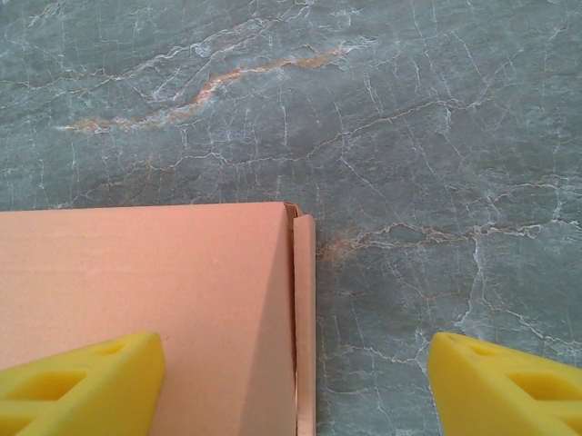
The vertical component of the matte paper box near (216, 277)'s offset from the gripper axis, in the wrist image, is 0.5 cm up.
Relative to the camera, the matte paper box sits at a depth of 11.4 cm.
